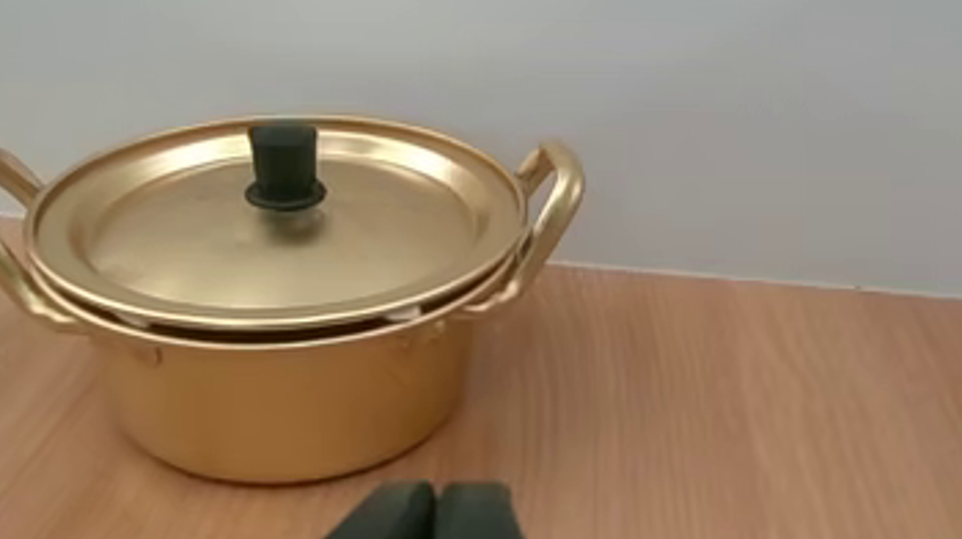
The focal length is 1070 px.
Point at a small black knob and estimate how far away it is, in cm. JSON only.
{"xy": [284, 147], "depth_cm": 35.0}
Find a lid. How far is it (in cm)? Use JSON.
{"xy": [237, 229], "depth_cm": 35.2}
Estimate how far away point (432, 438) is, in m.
0.38
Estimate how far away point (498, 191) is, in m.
0.39
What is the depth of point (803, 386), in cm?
42.7
